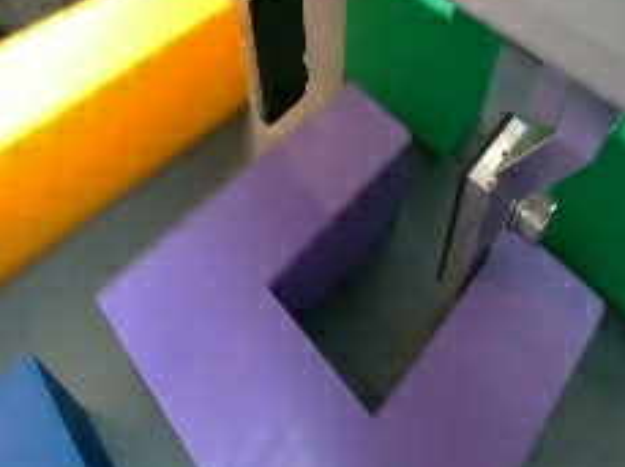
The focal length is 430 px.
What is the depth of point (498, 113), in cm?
19.6
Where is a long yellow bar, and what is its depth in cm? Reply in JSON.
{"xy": [96, 96], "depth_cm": 14.3}
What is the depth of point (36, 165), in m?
0.139
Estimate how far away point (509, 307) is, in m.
0.117
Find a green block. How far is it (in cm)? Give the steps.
Location: (429, 64)
Edges: (347, 13), (481, 102)
Span in the image = sqrt((481 - 347)^2 + (102 - 13)^2) = 161 px
True span: about 6.4 cm
Distance from the camera = focal length * true span / span in the image = 430 * 6.4 / 161 = 17.1 cm
